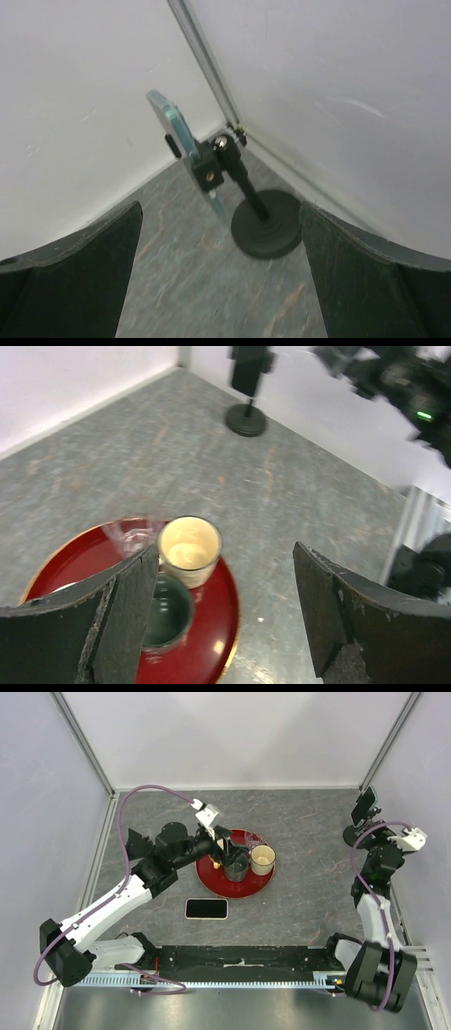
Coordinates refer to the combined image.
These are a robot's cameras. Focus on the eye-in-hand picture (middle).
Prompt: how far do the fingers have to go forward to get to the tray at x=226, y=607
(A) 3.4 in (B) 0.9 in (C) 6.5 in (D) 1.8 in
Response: A

